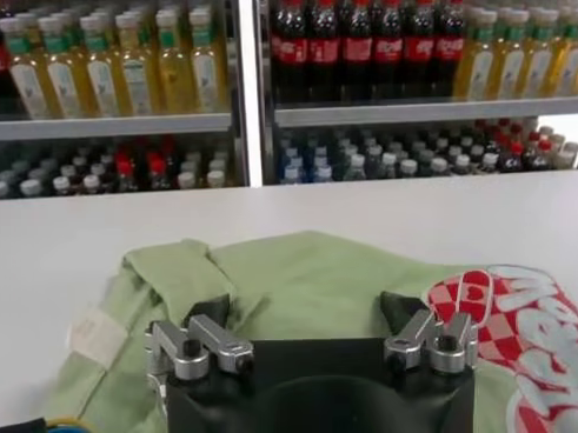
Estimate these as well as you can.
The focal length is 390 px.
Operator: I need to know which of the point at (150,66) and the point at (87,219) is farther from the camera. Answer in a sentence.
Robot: My answer is the point at (150,66).
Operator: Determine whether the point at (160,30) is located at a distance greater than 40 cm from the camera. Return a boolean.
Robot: True
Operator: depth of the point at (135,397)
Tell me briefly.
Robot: Around 19.5 cm.
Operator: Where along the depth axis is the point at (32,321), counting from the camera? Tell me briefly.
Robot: Close to 23.6 cm.
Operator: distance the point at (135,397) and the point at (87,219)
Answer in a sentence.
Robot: The distance is about 19.1 cm.
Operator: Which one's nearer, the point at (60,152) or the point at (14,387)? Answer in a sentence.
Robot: The point at (14,387) is closest.
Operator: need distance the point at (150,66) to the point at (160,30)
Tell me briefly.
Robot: 7.7 cm
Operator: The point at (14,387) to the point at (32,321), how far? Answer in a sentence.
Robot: I'd say 4.7 cm.
